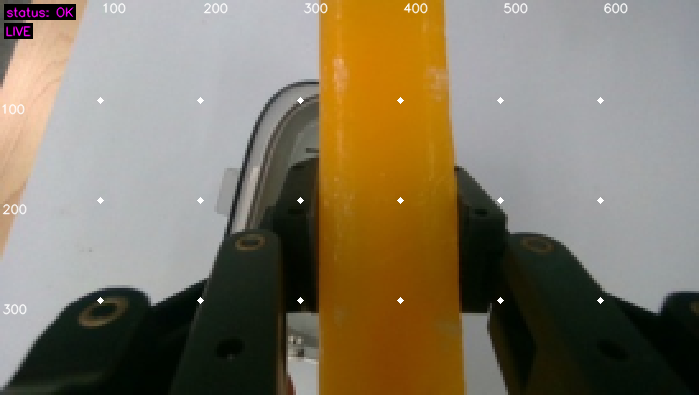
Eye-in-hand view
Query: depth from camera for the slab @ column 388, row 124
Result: From the viewpoint of this photo, the slab @ column 388, row 124 is 85 mm away.
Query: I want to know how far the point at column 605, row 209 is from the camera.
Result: As far as I can tell, the point at column 605, row 209 is 202 mm from the camera.
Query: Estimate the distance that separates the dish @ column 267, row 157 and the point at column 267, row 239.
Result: The vector from the dish @ column 267, row 157 to the point at column 267, row 239 has a length of 112 mm.
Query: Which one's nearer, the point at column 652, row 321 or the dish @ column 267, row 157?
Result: Of the point at column 652, row 321 and the dish @ column 267, row 157, the camera is closer to the point at column 652, row 321.
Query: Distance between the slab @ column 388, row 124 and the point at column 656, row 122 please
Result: Between the slab @ column 388, row 124 and the point at column 656, row 122, the distance is 212 mm.
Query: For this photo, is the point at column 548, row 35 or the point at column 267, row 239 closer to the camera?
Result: In this photo, of the point at column 548, row 35 and the point at column 267, row 239, the one closer to the camera is the point at column 267, row 239.
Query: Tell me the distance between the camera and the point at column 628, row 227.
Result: From the viewpoint of this photo, the point at column 628, row 227 is 200 mm away.
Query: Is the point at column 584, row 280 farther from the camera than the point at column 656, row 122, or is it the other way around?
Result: For the point at column 584, row 280 versus the point at column 656, row 122, the deeper object is the point at column 656, row 122.
